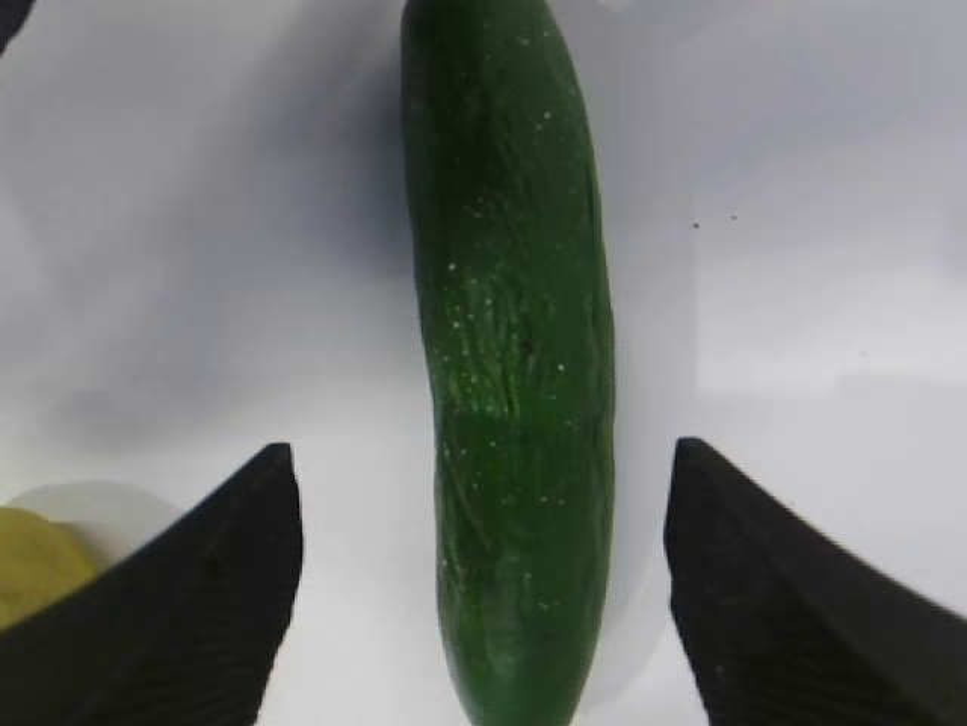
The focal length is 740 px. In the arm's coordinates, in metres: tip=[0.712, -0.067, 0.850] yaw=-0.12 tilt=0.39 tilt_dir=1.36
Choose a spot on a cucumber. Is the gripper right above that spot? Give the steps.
Cucumber: at (512, 348)
Going straight down, the gripper lands at: (470, 449)
Gap right in the image ≈ 0.009 m
Gap up in the image ≈ 0.021 m
Image right, in the arm's axes = (cos(yaw), sin(yaw)) = (cos(-0.12), sin(-0.12)) = (0.993, -0.120)
Image up, in the arm's axes = (-sin(yaw), cos(yaw)) = (0.120, 0.993)
Move = gap right × image right + gap up × image up = 0.009 × (0.993, -0.120) + 0.021 × (0.120, 0.993) = (0.011, 0.020) m
New position = tip + move = (0.712, -0.067) + (0.011, 0.020) = (0.723, -0.047) m
Length of the move = √(0.011² + 0.020²) = 0.023 m
Lined up (within 0.02 m)? 0.023 ≥ 0.02, so no
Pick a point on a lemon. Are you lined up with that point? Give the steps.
Lemon: at (38, 564)
Going straight down, the gripper lands at: (470, 449)
Gap right in the image ≈ -0.098 m
Gap up in the image ≈ -0.028 m
Image right, in the arm's axes = (cos(yaw), sin(yaw)) = (cos(-0.12), sin(-0.12)) = (0.993, -0.120)
Image up, in the arm's axes = (-sin(yaw), cos(yaw)) = (0.120, 0.993)
Move = gap right × image right + gap up × image up = -0.098 × (0.993, -0.120) + (-0.028) × (0.120, 0.993) = (-0.101, -0.016) m
New position = tip + move = (0.712, -0.067) + (-0.101, -0.016) = (0.611, -0.083) m
Length of the move = √((-0.101)² + (-0.016)²) = 0.102 m
Lined up (within 0.02 m)? 0.102 ≥ 0.02, so no
